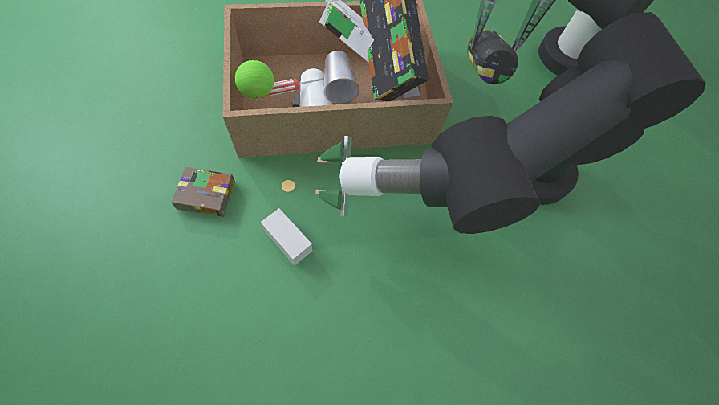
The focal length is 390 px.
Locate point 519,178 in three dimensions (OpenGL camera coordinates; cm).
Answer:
(18.4, 2.7, -45.4)

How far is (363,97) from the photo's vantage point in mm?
812

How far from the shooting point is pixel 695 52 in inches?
37.52

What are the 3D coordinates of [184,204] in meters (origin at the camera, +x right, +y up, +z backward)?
(-0.289, -0.003, -0.653)

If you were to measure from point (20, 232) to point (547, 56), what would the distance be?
1.063m

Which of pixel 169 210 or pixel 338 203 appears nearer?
pixel 338 203

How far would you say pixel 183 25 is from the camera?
868 mm

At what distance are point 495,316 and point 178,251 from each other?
527 millimetres

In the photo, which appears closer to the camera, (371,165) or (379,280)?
(371,165)

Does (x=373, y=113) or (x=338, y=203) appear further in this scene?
(x=373, y=113)

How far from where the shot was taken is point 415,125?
0.716m

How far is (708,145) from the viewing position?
2.715ft

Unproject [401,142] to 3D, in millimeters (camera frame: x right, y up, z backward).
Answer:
(81, 115, -760)

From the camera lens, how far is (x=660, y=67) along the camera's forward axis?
47.5cm

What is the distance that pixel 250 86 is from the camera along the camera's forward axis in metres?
0.652

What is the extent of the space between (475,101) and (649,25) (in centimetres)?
35.5

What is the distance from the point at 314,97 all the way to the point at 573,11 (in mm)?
730

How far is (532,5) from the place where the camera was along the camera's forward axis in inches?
24.52

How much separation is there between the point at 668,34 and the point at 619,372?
490mm

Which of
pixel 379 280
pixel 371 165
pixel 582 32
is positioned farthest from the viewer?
pixel 582 32

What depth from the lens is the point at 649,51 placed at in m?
0.487

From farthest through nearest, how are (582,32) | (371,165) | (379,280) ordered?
(582,32), (379,280), (371,165)

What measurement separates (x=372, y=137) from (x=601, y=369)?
530mm
